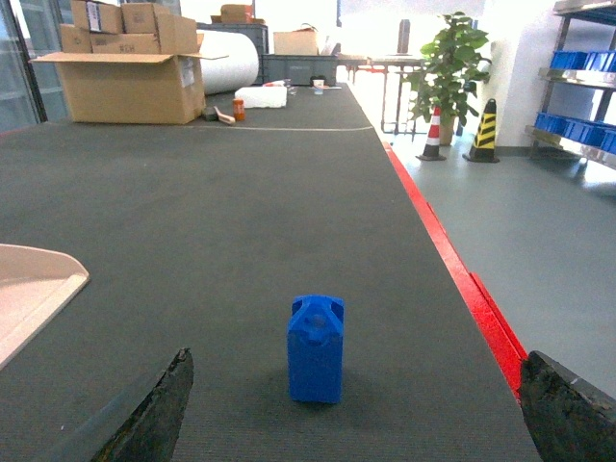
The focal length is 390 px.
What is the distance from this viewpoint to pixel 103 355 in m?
0.383

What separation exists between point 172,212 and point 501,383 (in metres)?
0.614

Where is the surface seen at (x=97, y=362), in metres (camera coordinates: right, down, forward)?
(-0.213, 0.121, 0.375)

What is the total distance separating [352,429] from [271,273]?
0.259 m

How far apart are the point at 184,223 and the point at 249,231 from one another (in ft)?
0.423

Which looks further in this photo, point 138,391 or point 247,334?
point 247,334

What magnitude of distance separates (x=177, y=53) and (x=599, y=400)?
1.375 m

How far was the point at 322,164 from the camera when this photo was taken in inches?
37.80

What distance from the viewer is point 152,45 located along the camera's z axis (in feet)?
3.991

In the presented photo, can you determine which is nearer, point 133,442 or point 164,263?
point 133,442

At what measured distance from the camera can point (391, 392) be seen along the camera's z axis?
343 millimetres

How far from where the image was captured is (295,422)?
314 mm

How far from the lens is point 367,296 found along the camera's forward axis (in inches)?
18.95

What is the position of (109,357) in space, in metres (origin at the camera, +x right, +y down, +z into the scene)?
(-0.205, 0.118, 0.381)

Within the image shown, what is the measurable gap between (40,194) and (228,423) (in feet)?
2.470

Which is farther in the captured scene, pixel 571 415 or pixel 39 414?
pixel 39 414

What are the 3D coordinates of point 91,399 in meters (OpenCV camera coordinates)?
(-0.196, 0.141, 0.337)

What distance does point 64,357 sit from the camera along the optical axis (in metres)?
0.376

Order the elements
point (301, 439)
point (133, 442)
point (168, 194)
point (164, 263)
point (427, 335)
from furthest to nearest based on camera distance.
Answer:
point (168, 194)
point (164, 263)
point (427, 335)
point (301, 439)
point (133, 442)

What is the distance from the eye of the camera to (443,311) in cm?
44.6

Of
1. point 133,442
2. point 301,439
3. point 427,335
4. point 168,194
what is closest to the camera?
point 133,442

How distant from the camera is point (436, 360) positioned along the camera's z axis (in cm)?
37.6

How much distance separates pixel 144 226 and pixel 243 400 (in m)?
0.455
